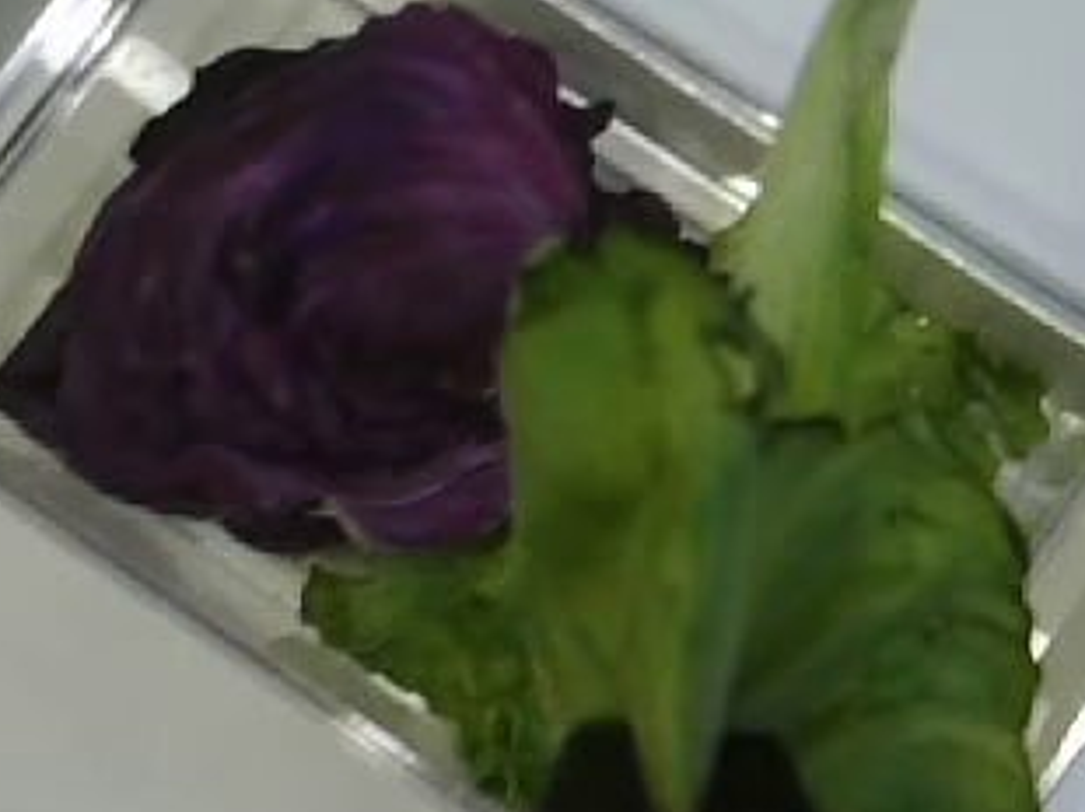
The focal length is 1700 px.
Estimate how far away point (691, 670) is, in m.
0.11
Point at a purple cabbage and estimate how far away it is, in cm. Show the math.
Pixel: (264, 355)
Edges: (211, 515), (488, 25)
Size in pixels = sqrt((488 - 211)**2 + (515 - 25)**2) = 563 px
True size ~ 10.4 cm
Depth = focal length * true size / size in pixels = 1700 * 10.4 / 563 = 31.4 cm
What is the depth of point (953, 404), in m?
0.33
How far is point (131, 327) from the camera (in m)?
0.31
